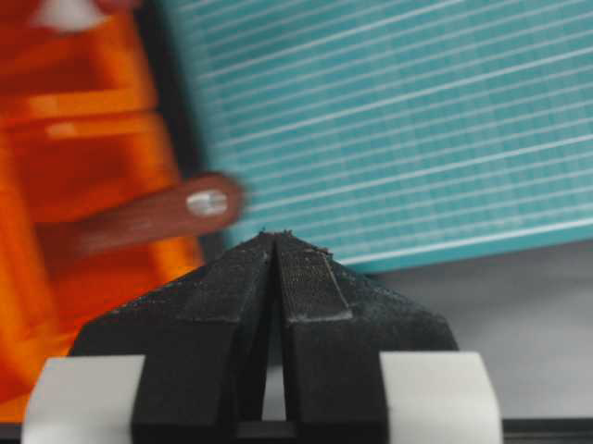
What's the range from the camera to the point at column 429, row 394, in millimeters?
68 millimeters.
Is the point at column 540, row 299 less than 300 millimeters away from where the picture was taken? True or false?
False.
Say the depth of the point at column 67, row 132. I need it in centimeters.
25.8 centimeters.
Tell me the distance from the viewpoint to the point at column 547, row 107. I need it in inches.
13.9 inches.
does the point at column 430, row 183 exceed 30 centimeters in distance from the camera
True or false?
True.
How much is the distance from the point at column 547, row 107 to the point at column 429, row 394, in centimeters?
33.1 centimeters.
